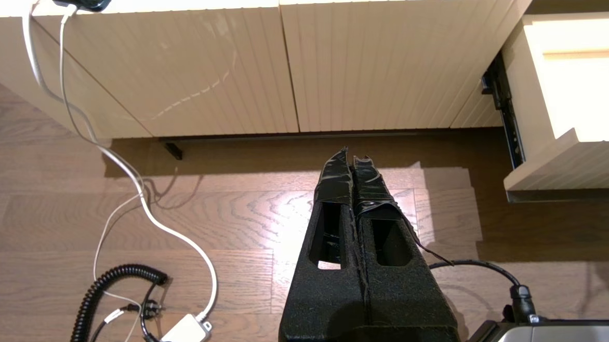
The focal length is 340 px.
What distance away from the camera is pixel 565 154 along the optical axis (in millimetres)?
374

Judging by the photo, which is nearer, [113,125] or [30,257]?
[113,125]

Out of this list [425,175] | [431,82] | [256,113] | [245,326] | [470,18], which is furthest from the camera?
[425,175]

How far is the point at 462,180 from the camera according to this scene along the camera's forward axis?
0.79 metres

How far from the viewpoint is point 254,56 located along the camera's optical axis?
504 mm

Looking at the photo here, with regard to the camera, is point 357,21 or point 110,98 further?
point 110,98

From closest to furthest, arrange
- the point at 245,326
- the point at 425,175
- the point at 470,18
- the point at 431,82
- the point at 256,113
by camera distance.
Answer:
the point at 470,18 → the point at 431,82 → the point at 256,113 → the point at 245,326 → the point at 425,175

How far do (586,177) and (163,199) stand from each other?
791mm

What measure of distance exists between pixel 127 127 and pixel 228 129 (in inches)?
7.70

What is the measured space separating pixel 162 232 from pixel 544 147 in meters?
0.74

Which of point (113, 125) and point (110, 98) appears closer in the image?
point (110, 98)

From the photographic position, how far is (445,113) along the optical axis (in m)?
0.65

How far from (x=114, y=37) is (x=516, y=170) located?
0.57m

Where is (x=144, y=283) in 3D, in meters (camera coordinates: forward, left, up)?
(0.757, 0.347, -0.245)

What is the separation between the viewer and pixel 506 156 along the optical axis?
0.80 meters

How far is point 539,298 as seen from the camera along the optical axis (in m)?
0.68

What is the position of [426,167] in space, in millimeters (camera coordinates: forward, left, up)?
(804, -285, 7)

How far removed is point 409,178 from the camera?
0.80m

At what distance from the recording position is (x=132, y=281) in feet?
2.50

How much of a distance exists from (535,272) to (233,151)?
28.19 inches

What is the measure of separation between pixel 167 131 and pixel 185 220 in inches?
8.28

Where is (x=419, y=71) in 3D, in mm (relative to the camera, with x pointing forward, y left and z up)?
(537, -177, 154)

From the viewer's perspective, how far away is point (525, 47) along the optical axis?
18.25 inches
